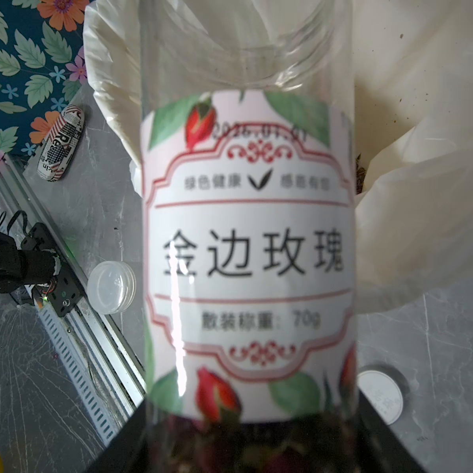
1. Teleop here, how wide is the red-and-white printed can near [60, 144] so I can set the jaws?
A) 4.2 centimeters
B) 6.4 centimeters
B
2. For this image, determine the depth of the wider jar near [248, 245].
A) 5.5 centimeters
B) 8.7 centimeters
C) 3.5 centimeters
A
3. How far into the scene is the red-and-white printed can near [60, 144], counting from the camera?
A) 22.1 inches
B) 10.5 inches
A
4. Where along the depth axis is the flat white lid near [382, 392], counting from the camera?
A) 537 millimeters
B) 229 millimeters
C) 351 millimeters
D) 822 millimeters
C
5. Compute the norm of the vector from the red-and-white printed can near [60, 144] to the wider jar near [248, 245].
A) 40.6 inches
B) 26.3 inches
B
